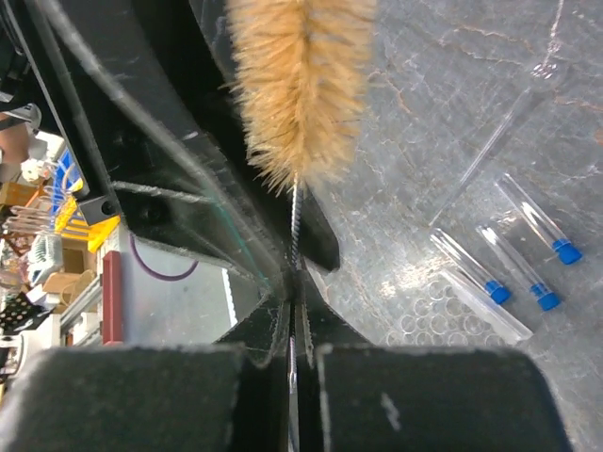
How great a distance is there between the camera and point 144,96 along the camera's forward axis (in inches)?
4.15

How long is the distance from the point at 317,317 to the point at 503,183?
28.0 cm

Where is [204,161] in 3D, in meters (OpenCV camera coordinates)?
(-0.027, -0.019, 0.106)

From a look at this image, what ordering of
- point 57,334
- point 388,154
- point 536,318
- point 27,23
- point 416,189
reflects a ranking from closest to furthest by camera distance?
1. point 27,23
2. point 536,318
3. point 416,189
4. point 388,154
5. point 57,334

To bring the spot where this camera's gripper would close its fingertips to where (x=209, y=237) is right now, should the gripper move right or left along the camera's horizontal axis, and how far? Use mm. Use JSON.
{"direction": "left", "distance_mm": 29}

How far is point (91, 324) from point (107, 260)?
162 millimetres

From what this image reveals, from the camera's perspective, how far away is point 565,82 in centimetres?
29.1

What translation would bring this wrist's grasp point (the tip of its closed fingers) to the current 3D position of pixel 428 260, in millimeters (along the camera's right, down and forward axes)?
(121, 10, 192)

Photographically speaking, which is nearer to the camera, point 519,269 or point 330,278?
point 519,269

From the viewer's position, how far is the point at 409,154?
37.4cm

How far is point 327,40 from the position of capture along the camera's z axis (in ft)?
0.316

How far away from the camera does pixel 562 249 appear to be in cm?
26.5

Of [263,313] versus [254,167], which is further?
[254,167]

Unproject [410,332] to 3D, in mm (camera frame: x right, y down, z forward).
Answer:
(102, 98, 340)

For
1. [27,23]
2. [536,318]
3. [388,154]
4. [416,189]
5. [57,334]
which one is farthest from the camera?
[57,334]

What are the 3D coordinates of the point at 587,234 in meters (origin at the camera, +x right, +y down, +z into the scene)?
(0.209, 0.006, 0.264)

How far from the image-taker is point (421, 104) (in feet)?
1.233

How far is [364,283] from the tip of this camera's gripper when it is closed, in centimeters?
24.7

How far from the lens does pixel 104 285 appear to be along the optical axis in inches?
30.48

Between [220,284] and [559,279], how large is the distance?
0.415 meters

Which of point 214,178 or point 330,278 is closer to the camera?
point 214,178

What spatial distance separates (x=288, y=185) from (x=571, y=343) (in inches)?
10.31

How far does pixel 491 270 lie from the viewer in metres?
0.303

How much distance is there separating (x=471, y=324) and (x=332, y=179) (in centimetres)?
21.9

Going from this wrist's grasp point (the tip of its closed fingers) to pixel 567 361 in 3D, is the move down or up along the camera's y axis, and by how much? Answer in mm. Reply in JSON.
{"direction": "down", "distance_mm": 75}

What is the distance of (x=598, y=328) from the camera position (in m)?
0.251

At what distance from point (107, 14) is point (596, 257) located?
12.52 inches
